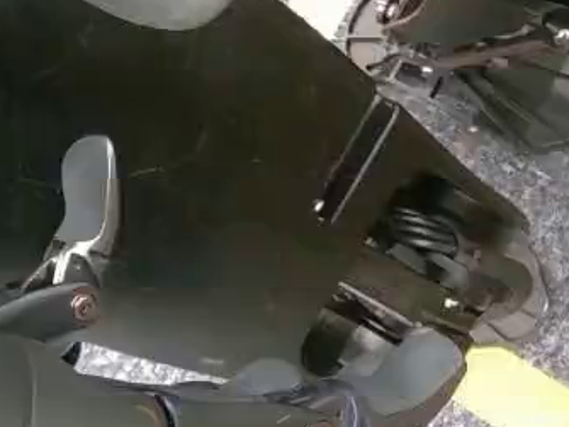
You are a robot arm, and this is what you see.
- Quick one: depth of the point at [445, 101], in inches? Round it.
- 22 in
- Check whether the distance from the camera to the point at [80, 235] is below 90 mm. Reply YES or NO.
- NO
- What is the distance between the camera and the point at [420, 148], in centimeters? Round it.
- 20 cm
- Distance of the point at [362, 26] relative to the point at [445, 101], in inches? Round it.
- 4 in
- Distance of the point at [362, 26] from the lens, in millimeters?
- 583 mm
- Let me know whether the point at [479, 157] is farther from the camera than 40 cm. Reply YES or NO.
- YES
